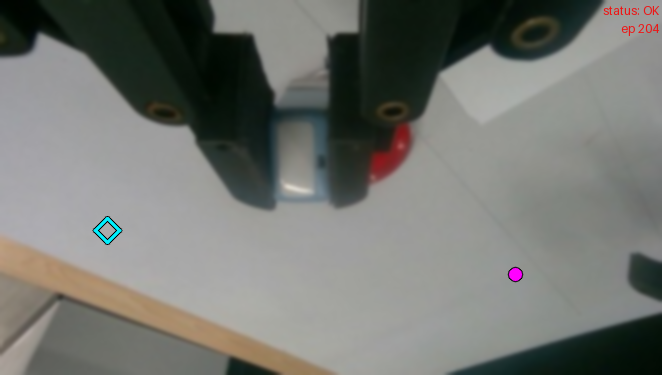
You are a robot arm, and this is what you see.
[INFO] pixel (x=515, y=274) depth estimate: 356 mm
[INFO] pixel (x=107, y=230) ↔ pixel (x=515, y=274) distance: 347 mm
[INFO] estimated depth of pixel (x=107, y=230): 312 mm
